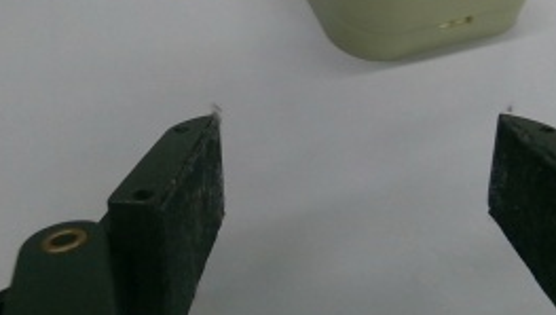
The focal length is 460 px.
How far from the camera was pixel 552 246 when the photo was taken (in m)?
0.08

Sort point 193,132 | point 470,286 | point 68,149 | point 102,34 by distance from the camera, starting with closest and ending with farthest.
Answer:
point 193,132
point 470,286
point 68,149
point 102,34

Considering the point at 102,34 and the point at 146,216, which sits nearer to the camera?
the point at 146,216

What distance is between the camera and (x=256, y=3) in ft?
0.59

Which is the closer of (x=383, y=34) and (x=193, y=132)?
(x=193, y=132)

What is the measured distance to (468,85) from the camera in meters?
0.16

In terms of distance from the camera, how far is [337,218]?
13.5cm

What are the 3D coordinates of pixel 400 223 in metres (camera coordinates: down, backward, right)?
(0.019, -0.135, 0.036)

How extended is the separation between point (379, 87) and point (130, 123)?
0.280 feet

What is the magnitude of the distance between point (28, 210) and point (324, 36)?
113mm

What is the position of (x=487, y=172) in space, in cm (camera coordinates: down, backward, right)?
(0.5, -14.4, 6.7)

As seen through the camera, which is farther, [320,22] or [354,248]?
[320,22]

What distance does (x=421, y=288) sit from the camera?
4.94 inches

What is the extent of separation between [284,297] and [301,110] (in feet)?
0.20

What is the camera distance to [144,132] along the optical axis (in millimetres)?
150

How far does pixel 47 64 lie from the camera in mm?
163

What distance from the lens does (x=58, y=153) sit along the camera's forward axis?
14.5 centimetres

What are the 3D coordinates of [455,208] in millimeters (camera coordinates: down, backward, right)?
(15, -137, 54)

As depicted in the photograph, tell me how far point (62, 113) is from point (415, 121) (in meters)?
0.12

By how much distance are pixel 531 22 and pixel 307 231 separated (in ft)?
0.43

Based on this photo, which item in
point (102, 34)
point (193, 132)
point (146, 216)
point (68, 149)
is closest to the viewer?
point (146, 216)

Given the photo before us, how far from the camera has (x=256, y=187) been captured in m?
0.14

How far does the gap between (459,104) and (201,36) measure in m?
0.10
